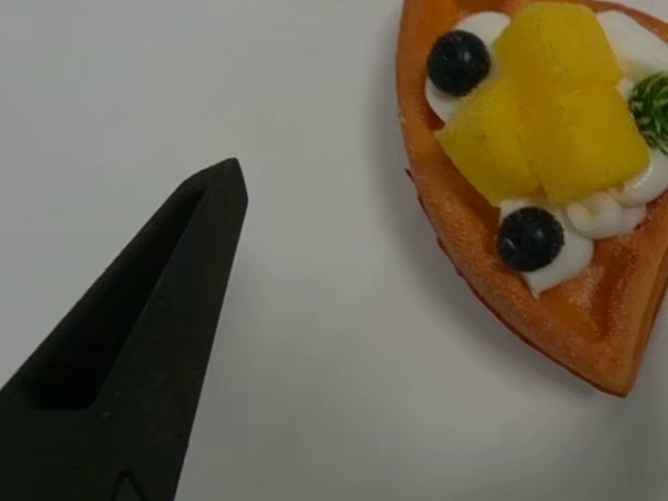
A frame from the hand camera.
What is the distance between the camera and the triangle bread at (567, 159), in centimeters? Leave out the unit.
13.2
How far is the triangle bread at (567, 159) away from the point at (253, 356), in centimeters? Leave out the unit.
10.7
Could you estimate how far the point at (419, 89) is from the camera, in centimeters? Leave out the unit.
16.1
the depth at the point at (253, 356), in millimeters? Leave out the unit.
204
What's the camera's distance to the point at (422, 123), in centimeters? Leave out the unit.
16.1
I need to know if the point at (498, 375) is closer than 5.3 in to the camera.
no
